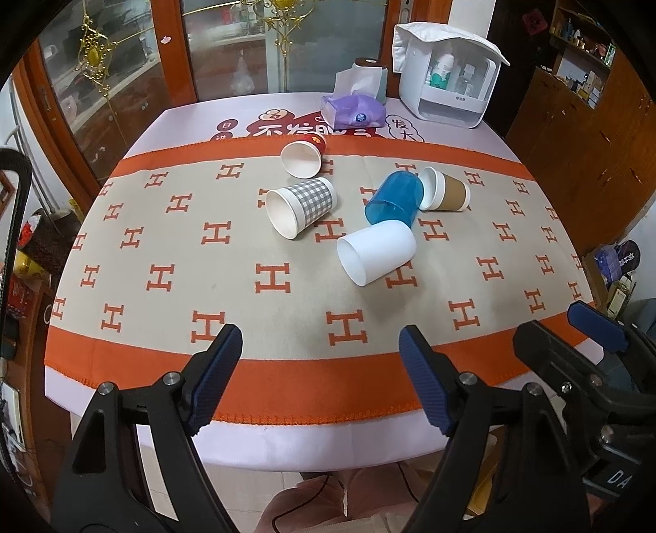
Query: farther from camera: the spot at (203,418) than the white plastic cup at pixel (375,251)?
Result: nope
Query: distance from camera to the orange-bordered cloth at pixel (205,267)? Tell me briefly.
Result: 34.2 cm.
Query: How far does the camera sit from the red paper cup at pixel (304,154)? Tell me briefly.
Result: 40.9 cm, roughly.
Query: What's the depth of the purple tissue pack at pixel (353,111) in this frame? Tell me briefly.
Result: Approximately 51.7 cm.
Query: Find the distance between the spot at (119,366) and the camera. Tell me briefly.
Result: 24.8 cm or so.
Query: Between the orange-bordered cloth at pixel (205,267) and the grey checked paper cup at pixel (301,205), what's the distance? Tell me briefly.
Result: Somewhere around 16.7 cm.
Query: In terms of distance to the camera, which is greater: the brown-sleeved paper cup at pixel (445,190) or the white organizer box at pixel (449,82)? Tell me briefly.
Result: My answer is the white organizer box.
